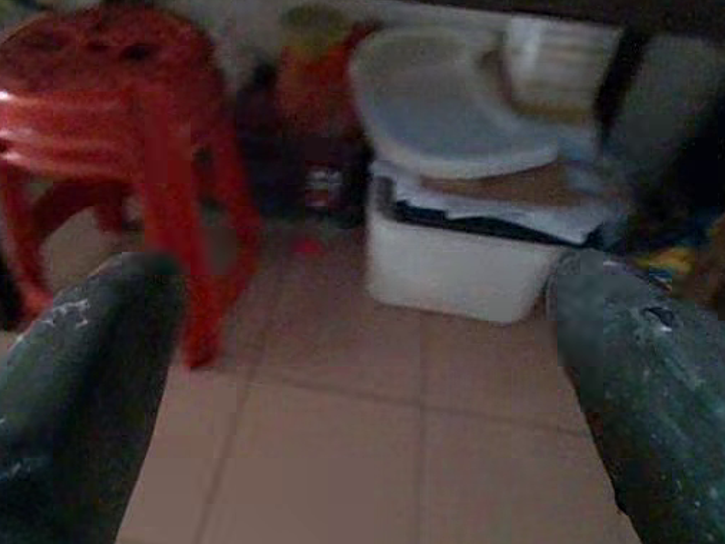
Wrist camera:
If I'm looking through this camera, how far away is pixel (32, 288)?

80.8 cm.

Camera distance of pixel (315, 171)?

109.9 cm.

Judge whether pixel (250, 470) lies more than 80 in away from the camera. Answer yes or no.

No.

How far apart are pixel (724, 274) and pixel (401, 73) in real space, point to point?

60.5 cm.

